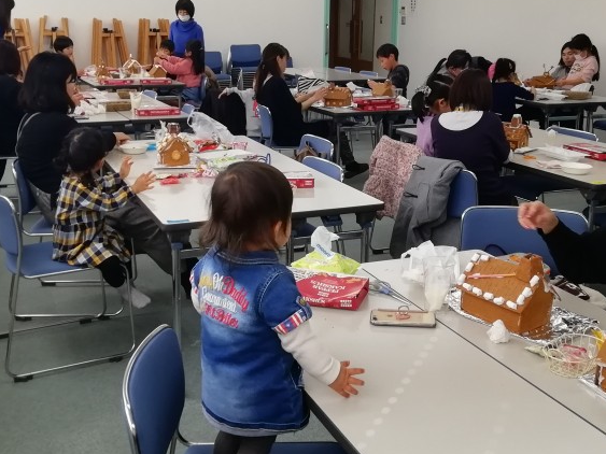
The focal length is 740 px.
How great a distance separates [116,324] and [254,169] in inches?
95.5

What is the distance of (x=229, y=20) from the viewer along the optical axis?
465 inches

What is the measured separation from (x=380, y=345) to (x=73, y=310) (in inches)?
102

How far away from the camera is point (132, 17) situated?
11.2 m

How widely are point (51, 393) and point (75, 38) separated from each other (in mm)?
8880

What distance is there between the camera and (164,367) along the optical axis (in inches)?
69.0

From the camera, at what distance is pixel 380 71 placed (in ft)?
42.4

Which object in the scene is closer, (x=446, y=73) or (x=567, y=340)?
(x=567, y=340)

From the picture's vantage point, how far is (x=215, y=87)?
7.13 metres

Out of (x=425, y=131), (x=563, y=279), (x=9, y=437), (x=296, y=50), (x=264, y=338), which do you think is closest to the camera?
(x=264, y=338)

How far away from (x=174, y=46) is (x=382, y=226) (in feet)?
16.6

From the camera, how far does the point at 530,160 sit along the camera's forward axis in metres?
4.31

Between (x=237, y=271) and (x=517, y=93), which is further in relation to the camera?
(x=517, y=93)

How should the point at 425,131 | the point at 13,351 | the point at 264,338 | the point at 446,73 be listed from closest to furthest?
the point at 264,338 → the point at 13,351 → the point at 425,131 → the point at 446,73

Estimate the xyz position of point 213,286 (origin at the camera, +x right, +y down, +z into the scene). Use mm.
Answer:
(-204, 135, 1712)

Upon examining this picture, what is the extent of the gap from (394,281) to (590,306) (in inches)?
22.5

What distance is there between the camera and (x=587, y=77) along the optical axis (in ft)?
27.0

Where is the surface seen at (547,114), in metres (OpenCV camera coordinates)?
(2.44, -1.12, 7.31)

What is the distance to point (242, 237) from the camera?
5.47 ft

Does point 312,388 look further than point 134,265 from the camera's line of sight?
No

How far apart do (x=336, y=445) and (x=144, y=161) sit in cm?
263

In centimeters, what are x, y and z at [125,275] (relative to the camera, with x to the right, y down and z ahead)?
(-81, 22, 342)

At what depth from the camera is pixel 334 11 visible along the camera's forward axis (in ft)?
47.8
